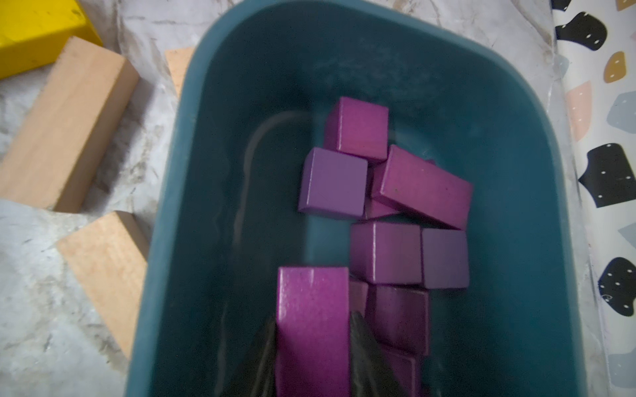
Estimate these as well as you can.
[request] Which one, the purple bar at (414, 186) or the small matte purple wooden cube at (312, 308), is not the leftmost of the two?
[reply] the purple bar
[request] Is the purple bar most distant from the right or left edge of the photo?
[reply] left
